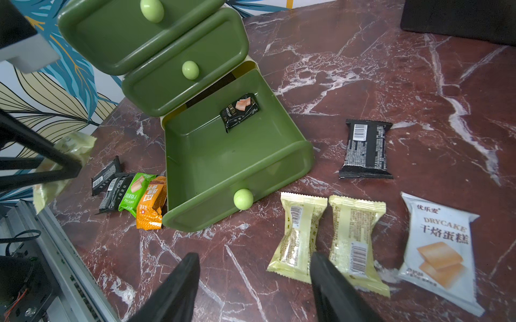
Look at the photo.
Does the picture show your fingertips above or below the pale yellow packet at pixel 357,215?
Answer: Below
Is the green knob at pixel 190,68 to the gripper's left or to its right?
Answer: Left
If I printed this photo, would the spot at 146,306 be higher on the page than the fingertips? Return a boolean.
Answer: False
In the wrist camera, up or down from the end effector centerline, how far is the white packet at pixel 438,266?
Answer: Down 56 millimetres
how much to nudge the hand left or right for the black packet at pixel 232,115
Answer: Left 42 millimetres
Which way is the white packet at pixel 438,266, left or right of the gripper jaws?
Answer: Right
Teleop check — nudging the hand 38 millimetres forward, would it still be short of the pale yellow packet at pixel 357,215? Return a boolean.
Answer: True
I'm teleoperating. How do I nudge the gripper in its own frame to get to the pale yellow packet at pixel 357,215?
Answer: Right 106 millimetres, then down 44 millimetres, then forward 81 millimetres
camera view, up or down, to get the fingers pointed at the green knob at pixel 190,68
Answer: Up
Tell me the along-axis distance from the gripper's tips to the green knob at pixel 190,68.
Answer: ~228 millimetres
